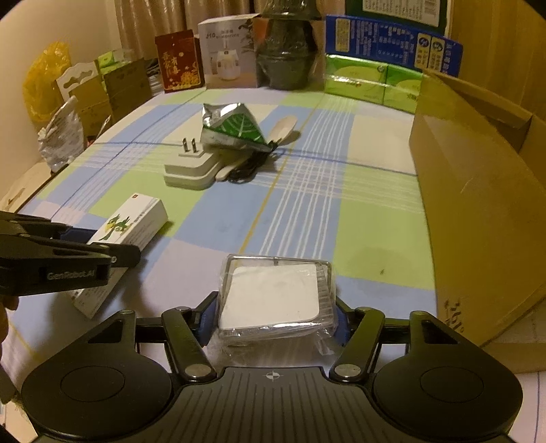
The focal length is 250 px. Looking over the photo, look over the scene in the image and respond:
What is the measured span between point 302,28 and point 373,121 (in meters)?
0.253

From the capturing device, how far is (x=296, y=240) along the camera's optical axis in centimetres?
22.1

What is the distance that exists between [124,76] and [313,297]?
1361mm

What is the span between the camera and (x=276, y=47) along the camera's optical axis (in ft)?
1.395

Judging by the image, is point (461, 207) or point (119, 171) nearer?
point (461, 207)

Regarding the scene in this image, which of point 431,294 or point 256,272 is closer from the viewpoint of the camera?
point 256,272

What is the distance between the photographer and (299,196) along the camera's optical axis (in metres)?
0.262

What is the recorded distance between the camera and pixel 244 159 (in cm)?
30.3

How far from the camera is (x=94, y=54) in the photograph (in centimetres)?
115.0

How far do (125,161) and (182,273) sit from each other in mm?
257

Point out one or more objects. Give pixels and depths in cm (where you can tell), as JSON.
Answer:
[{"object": "open carton", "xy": [478, 204], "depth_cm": 12.2}, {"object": "clear case", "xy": [273, 300]}]

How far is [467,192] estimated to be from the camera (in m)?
0.140

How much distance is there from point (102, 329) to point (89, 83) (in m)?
1.320

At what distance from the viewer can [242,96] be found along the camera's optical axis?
48.7 cm

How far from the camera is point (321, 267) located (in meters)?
0.139

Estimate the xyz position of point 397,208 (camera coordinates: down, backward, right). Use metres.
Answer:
(-0.029, -0.246, 0.133)

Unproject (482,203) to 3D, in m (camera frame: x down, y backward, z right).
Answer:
(-0.020, -0.117, 0.130)

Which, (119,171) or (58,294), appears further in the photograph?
(119,171)
